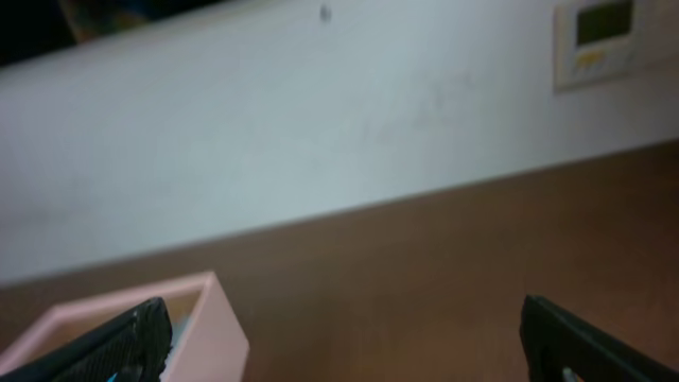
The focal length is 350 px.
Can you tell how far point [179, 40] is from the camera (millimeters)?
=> 556 millimeters from the camera.
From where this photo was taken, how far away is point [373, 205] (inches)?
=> Depth: 25.5 inches.
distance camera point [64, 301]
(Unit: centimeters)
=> The depth is 59.4 centimeters.
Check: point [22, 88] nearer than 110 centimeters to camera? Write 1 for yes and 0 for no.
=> 1
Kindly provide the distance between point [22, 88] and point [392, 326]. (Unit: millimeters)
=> 706 millimeters or so.
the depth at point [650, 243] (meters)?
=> 0.383 meters or so.
